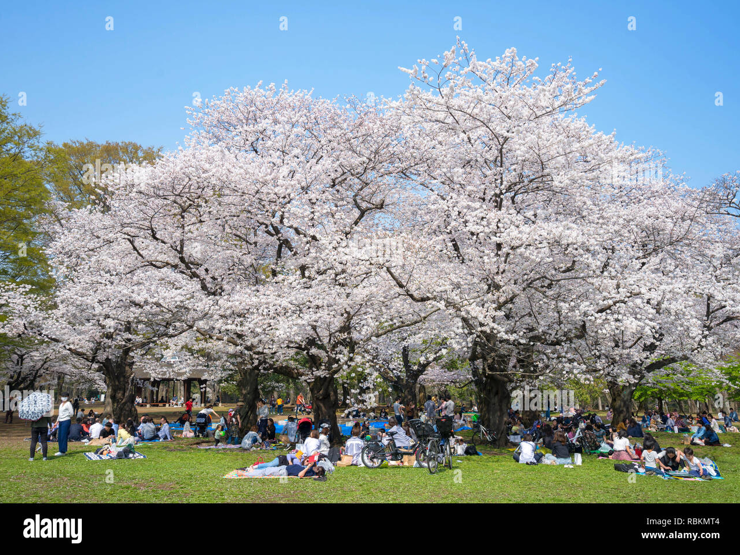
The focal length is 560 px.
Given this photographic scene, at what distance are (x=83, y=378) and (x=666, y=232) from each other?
38531 millimetres

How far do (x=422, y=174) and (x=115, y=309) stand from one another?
1196 centimetres

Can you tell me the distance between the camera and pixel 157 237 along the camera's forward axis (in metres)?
19.0

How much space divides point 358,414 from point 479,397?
437 inches

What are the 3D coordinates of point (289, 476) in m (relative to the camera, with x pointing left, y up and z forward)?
(1.67, -4.14, 11.63)

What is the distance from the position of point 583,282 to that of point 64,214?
82.6ft

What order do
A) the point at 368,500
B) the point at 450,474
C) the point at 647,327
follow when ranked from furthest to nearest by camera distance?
1. the point at 647,327
2. the point at 450,474
3. the point at 368,500

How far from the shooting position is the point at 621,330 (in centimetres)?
1723

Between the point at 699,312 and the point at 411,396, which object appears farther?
the point at 411,396

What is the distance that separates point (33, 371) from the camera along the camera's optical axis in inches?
1341

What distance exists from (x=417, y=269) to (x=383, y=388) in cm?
2209

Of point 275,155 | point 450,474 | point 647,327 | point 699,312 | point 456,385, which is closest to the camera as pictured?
point 450,474

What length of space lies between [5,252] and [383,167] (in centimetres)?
1831

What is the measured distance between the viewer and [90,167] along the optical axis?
101 feet

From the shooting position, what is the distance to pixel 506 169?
1729cm

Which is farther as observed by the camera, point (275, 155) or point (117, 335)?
point (117, 335)

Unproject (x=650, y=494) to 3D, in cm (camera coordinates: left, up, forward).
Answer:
(-519, -402, 1031)

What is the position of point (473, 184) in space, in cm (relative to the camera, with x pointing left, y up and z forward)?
(-333, 300, 1798)

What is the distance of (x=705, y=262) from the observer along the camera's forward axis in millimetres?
21996

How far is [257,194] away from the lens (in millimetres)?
17759

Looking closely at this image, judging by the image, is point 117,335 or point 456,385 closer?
point 117,335

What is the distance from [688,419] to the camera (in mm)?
29269

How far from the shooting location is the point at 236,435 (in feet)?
62.7
